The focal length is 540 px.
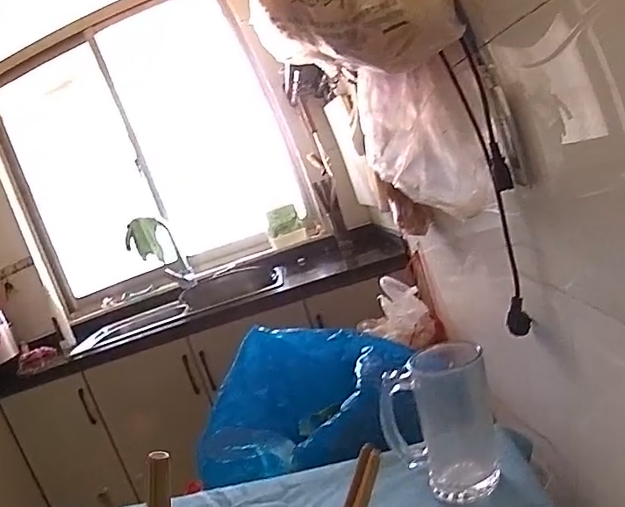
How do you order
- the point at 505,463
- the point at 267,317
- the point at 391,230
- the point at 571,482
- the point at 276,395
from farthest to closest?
the point at 391,230 → the point at 267,317 → the point at 276,395 → the point at 571,482 → the point at 505,463

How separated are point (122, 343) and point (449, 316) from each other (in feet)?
3.184

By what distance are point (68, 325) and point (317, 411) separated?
1295mm

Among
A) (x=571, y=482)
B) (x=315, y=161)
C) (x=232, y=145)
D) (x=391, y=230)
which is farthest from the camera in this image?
(x=232, y=145)

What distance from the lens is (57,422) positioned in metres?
1.574

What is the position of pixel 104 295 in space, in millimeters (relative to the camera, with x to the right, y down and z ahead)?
(-890, 165, 2193)

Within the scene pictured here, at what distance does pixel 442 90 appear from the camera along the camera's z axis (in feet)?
2.349

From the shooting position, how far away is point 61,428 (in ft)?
5.181

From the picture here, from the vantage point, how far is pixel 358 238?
6.697ft

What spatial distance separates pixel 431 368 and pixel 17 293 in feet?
6.682

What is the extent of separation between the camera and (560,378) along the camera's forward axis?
66.5 cm

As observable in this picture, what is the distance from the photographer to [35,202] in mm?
2141

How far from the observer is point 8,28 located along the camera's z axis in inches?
80.84

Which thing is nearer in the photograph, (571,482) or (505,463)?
(505,463)

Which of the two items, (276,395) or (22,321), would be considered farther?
(22,321)

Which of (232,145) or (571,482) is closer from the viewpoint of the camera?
(571,482)

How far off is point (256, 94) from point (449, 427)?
6.029 ft

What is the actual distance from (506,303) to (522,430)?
224 millimetres

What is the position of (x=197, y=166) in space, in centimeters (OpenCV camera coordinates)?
(-44.9, -36.3, 215.6)

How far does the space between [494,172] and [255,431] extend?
0.572m

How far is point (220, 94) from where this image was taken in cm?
212.4

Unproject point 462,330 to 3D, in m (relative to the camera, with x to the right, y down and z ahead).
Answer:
(0.339, 0.152, 1.173)

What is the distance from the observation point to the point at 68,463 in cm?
159.4
